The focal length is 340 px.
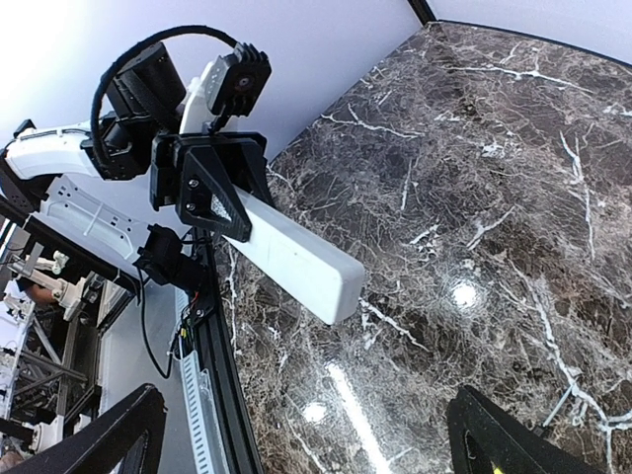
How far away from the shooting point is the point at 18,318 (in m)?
2.628

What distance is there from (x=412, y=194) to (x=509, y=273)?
17.2 centimetres

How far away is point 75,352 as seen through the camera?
296.4 cm

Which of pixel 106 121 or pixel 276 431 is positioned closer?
pixel 106 121

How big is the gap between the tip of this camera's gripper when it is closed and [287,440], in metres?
0.313

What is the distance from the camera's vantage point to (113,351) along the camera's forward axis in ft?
2.555

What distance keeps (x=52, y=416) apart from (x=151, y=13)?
3604 mm

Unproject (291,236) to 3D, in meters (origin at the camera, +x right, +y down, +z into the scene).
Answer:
(-0.009, -0.001, 0.194)

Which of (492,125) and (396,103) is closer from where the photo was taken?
(492,125)

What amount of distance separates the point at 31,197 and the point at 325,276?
49.8cm

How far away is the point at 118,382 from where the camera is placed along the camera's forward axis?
0.672 meters

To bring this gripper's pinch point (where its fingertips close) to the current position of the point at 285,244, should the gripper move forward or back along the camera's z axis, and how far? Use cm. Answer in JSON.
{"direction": "forward", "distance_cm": 10.1}

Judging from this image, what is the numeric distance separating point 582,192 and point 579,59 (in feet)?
0.797

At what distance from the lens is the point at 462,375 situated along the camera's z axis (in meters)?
0.271

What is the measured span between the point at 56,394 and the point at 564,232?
3966 millimetres

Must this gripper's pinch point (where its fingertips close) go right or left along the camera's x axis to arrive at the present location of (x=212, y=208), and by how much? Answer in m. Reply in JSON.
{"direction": "left", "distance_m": 0.074}

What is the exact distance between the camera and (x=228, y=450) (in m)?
0.386

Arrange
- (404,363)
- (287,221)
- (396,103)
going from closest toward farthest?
(287,221)
(404,363)
(396,103)

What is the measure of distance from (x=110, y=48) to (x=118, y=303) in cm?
71.8

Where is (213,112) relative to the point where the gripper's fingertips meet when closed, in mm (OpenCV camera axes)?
(-69, -144, 137)

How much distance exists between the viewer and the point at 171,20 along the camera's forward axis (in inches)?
20.69

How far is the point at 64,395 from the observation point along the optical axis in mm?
2543

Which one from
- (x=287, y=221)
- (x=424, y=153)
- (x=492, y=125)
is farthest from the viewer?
(x=424, y=153)

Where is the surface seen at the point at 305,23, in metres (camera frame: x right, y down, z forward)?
(-0.002, -0.451, 0.614)

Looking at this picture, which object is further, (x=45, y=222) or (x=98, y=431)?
(x=45, y=222)

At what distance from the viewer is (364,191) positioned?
48.5 cm

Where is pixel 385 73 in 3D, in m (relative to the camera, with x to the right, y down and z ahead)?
(0.161, -0.335, 0.624)
